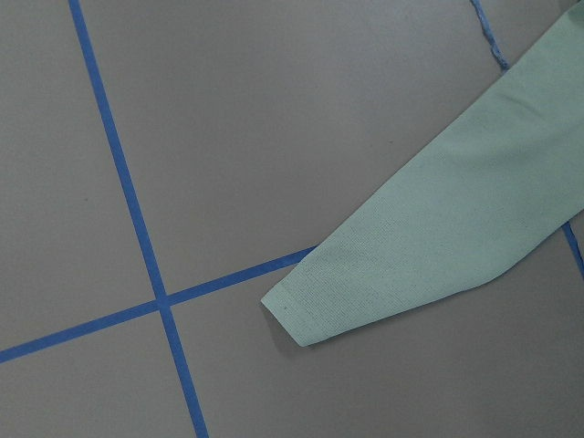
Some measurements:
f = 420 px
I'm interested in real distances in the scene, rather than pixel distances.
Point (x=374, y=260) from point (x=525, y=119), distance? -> The distance from point (x=374, y=260) to point (x=525, y=119) is 0.220m.
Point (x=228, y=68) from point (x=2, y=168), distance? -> The distance from point (x=228, y=68) to point (x=2, y=168) is 0.231m.
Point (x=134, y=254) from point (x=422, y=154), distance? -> The distance from point (x=134, y=254) to point (x=422, y=154) is 0.293m.
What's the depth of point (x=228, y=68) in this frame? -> Point (x=228, y=68) is at a depth of 0.422m.
